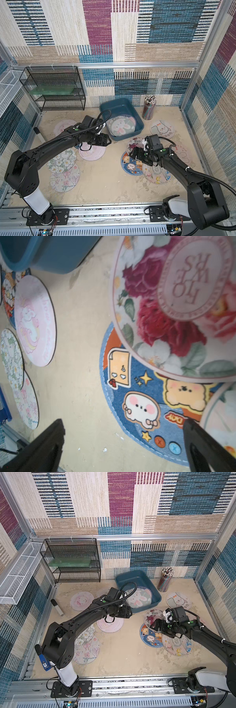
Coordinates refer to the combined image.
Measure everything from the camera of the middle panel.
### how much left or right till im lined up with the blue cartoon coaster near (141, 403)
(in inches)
Right: 0.9 inches

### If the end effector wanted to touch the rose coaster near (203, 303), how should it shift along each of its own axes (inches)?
Right: 2.7 inches; up: 2.8 inches; forward: 2.4 inches

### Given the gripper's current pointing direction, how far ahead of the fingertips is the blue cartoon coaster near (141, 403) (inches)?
Roughly 2.4 inches

